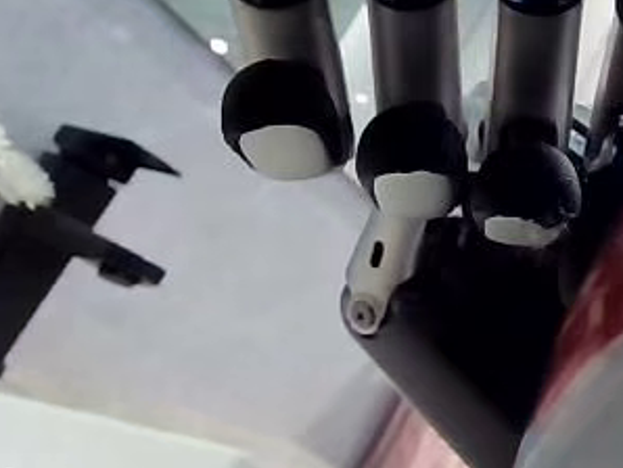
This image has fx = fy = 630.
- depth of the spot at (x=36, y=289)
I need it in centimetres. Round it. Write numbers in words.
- fifty-four centimetres
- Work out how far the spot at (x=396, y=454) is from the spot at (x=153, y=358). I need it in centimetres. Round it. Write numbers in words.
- forty-one centimetres
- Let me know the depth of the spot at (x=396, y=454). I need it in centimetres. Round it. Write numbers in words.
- ninety-three centimetres
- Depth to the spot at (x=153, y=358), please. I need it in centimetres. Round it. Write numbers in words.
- seventy-one centimetres
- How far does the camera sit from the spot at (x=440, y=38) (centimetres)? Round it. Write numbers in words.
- fourteen centimetres
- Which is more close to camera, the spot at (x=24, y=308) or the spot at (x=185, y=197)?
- the spot at (x=24, y=308)
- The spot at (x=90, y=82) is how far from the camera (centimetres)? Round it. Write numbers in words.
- sixty-one centimetres
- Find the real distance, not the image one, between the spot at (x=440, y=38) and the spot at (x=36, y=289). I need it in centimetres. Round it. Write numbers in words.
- forty-eight centimetres
